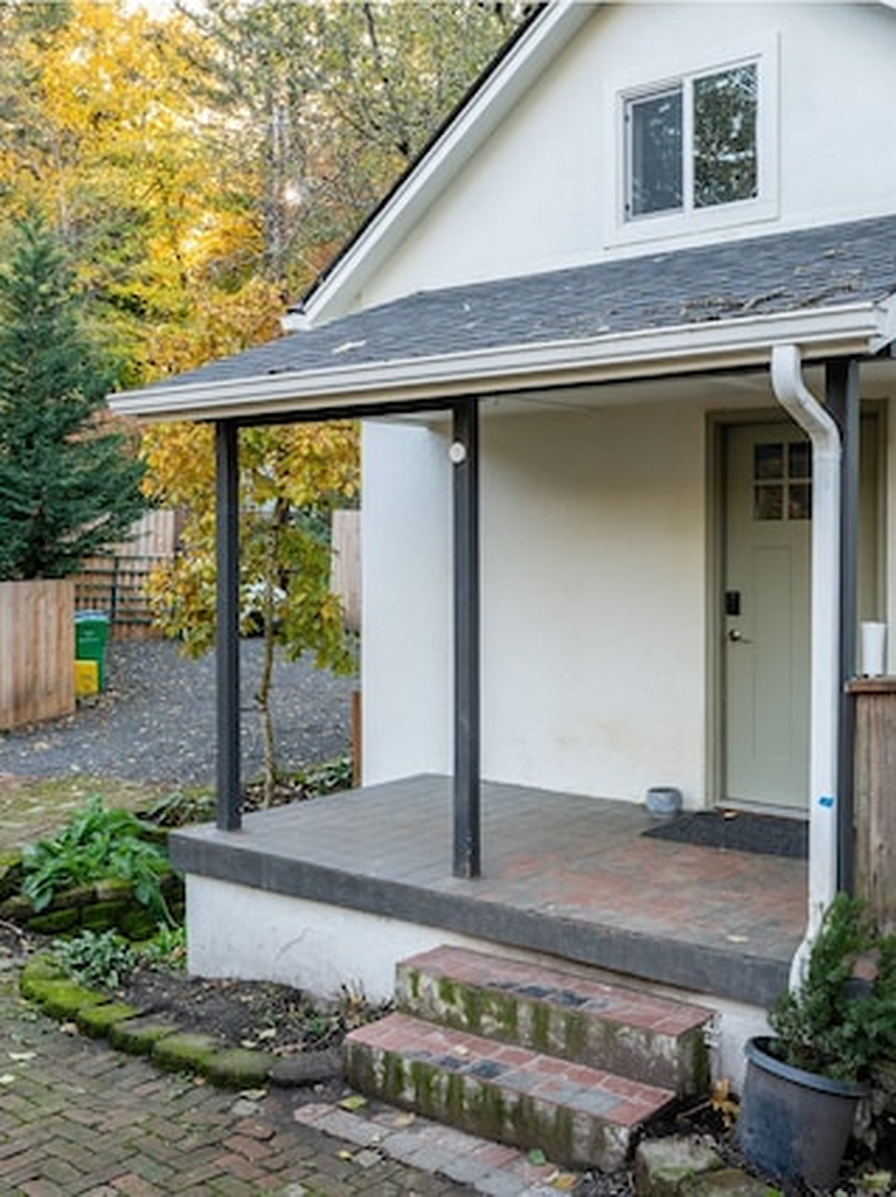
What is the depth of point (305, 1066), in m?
4.662
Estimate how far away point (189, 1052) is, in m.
4.846
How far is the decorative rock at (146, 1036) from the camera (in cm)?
502.7
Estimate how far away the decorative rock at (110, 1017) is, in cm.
519.1
